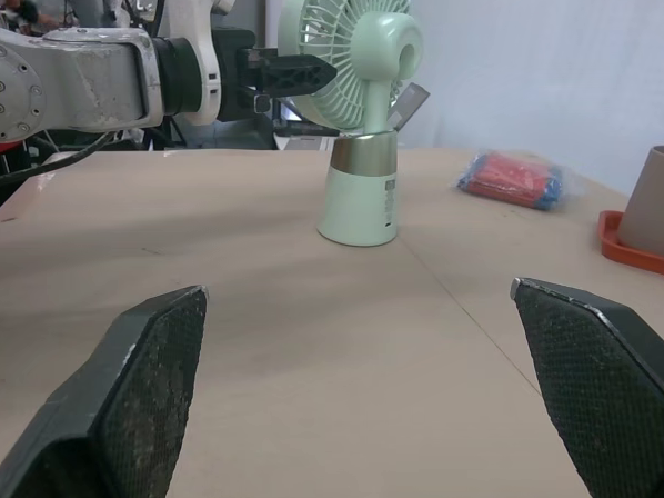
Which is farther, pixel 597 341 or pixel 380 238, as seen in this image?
pixel 380 238

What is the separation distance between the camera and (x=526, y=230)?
0.491 m

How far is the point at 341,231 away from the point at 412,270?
0.248ft

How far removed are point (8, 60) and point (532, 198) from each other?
51.3 cm

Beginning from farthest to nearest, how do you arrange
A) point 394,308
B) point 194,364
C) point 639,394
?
point 394,308
point 194,364
point 639,394

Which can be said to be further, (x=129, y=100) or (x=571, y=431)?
(x=129, y=100)

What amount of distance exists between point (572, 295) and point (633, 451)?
0.088 feet

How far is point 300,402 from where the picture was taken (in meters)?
0.240

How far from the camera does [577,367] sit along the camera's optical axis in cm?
7.7

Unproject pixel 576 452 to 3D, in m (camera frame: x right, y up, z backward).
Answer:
(0.043, -0.036, -0.077)

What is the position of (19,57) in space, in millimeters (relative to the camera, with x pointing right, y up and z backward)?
(-163, 100, -228)

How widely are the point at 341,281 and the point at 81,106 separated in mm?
218

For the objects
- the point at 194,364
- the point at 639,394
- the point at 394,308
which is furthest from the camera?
the point at 394,308

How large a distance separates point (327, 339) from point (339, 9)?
23.9 cm

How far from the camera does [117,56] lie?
24.9 cm

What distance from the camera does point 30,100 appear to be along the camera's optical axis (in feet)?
0.774

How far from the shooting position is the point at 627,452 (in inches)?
2.56

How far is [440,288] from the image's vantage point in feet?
1.201

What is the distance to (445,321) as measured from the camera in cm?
32.6

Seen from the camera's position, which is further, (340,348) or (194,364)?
(340,348)

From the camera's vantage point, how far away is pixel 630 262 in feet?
1.400

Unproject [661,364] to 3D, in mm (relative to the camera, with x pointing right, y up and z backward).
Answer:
(47, -17, -63)

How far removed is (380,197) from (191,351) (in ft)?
1.076
